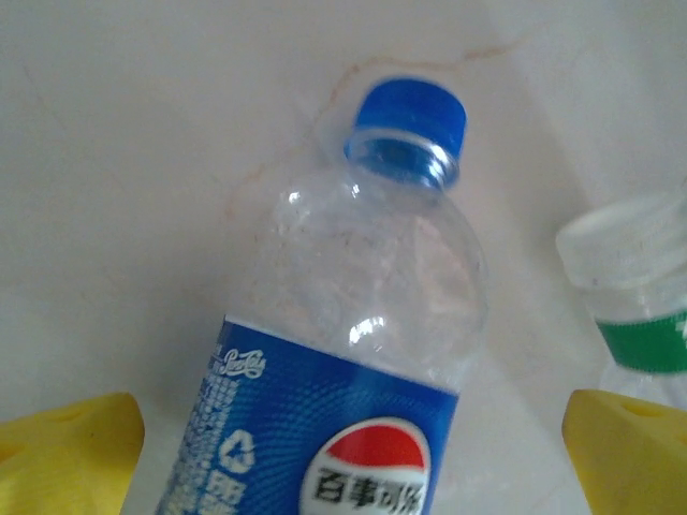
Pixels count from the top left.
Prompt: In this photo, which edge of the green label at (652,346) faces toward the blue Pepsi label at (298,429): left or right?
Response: Left

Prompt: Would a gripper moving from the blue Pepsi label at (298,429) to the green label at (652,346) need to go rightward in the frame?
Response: Yes

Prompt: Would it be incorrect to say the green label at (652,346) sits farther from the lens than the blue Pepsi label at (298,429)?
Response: No

